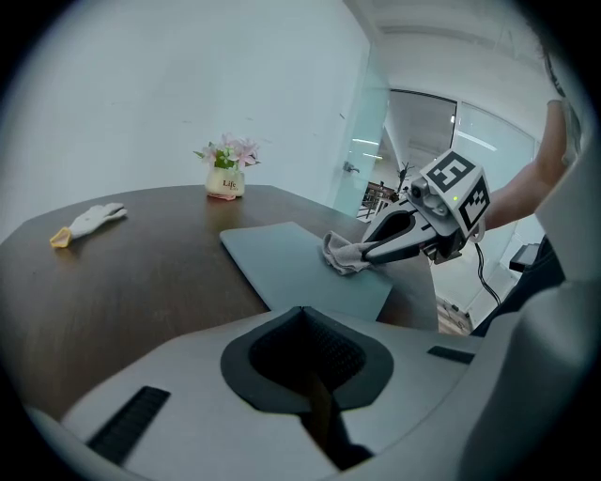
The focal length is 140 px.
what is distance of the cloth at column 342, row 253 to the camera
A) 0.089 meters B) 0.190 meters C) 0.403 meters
B
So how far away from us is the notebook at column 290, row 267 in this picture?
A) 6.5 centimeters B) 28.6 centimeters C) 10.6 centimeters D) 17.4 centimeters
D
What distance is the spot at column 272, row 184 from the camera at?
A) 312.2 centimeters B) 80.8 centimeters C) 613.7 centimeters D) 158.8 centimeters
B
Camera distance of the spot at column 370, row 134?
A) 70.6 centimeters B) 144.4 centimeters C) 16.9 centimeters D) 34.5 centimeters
B
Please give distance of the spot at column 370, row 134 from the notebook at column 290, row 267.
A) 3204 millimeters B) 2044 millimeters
B
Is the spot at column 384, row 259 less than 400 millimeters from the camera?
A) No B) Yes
B
